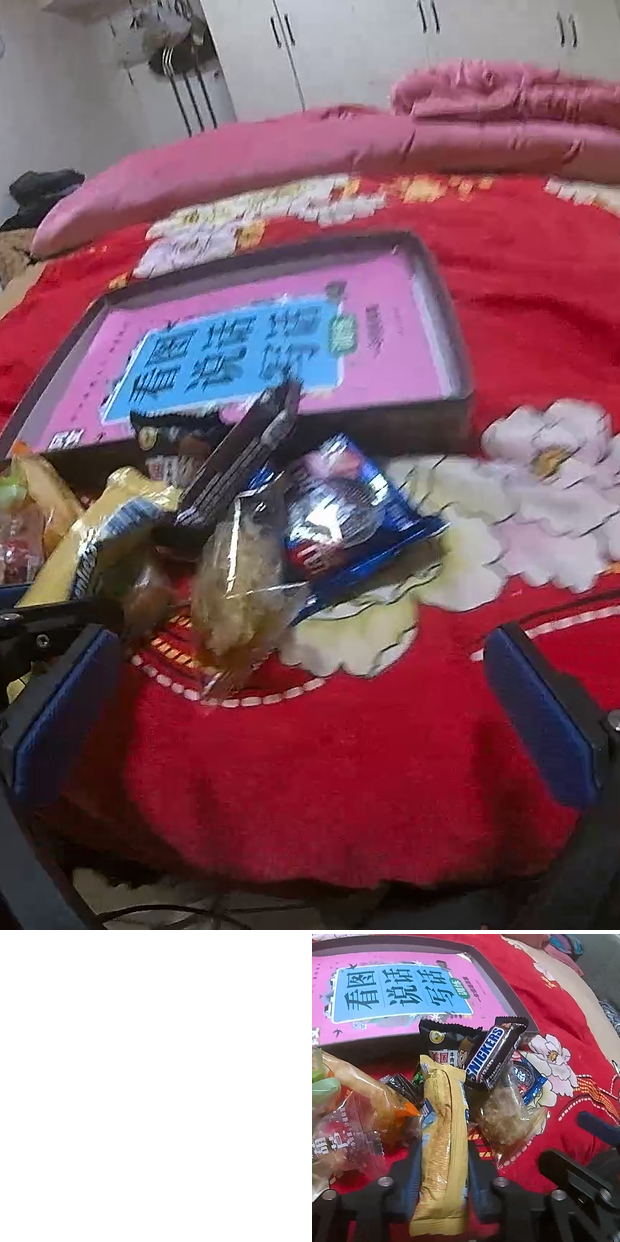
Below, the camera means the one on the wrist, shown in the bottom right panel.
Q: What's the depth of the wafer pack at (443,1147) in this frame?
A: About 3.7 inches from the camera.
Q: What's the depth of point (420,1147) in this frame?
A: About 4.0 inches from the camera.
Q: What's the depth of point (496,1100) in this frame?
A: About 5.9 inches from the camera.
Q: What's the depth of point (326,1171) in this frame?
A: About 3.5 inches from the camera.
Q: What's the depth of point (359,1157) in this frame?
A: About 3.6 inches from the camera.
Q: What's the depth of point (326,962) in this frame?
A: About 6.8 inches from the camera.
